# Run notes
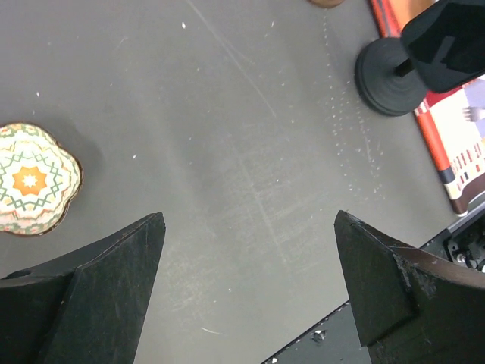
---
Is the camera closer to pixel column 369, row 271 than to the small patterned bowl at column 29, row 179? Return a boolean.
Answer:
True
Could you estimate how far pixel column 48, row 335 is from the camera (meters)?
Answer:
The distance between the lens and pixel column 48, row 335 is 0.067m.
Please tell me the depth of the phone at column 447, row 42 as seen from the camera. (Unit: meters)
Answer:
The phone at column 447, row 42 sits 0.263m from the camera.
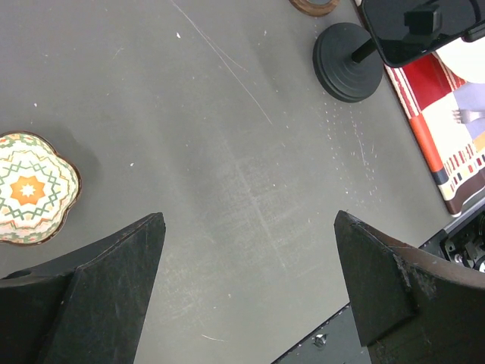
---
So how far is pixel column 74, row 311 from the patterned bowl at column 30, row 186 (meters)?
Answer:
The estimated distance from the patterned bowl at column 30, row 186 to pixel column 74, row 311 is 0.260m.
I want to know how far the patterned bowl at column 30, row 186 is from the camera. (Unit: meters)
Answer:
The z-distance from the camera to the patterned bowl at column 30, row 186 is 0.278m.
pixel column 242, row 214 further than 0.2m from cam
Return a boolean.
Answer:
True
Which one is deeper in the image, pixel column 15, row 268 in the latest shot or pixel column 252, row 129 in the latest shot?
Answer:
Of the two, pixel column 252, row 129 in the latest shot and pixel column 15, row 268 in the latest shot, the farther is pixel column 252, row 129 in the latest shot.
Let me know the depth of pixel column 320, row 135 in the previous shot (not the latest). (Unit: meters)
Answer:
From the lens, pixel column 320, row 135 in the previous shot (not the latest) is about 0.392m away.
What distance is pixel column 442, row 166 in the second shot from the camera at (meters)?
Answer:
Pixel column 442, row 166 in the second shot is at a depth of 0.462m.
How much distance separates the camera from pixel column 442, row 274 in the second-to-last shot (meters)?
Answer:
The estimated depth of pixel column 442, row 274 in the second-to-last shot from the camera is 0.073m.
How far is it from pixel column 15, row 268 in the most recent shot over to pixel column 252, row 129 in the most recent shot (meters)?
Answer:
Pixel column 252, row 129 in the most recent shot lies at a distance from pixel column 15, row 268 in the most recent shot of about 0.284m.
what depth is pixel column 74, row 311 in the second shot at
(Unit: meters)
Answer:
Relative to the camera, pixel column 74, row 311 in the second shot sits at a depth of 0.075m.
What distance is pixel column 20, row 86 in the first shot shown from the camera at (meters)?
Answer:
The z-distance from the camera to pixel column 20, row 86 in the first shot shown is 0.282m.
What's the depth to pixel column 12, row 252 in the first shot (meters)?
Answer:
The z-distance from the camera to pixel column 12, row 252 in the first shot is 0.276m.
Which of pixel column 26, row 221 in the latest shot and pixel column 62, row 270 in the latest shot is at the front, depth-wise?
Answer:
Depth-wise, of pixel column 26, row 221 in the latest shot and pixel column 62, row 270 in the latest shot, the nearer is pixel column 62, row 270 in the latest shot.
